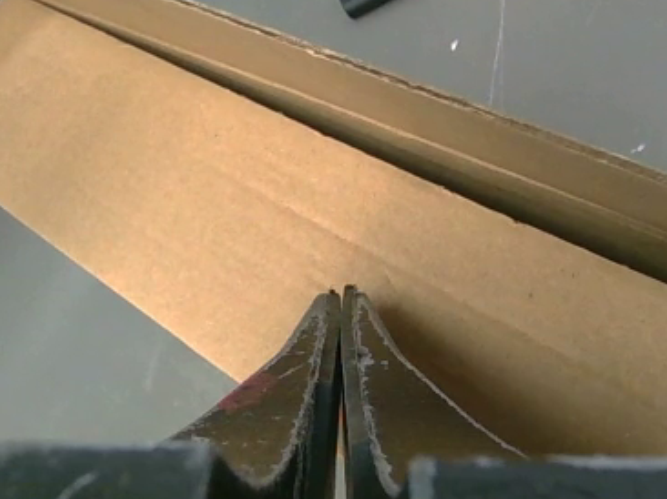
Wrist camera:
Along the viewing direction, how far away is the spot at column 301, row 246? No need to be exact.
0.16 m

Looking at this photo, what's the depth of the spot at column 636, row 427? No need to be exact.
0.12 m

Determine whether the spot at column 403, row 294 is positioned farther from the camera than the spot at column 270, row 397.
yes

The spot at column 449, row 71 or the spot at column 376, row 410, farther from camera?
the spot at column 449, row 71

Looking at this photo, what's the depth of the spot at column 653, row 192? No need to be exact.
0.11 m

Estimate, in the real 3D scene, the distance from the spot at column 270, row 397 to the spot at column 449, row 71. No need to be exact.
0.31 m

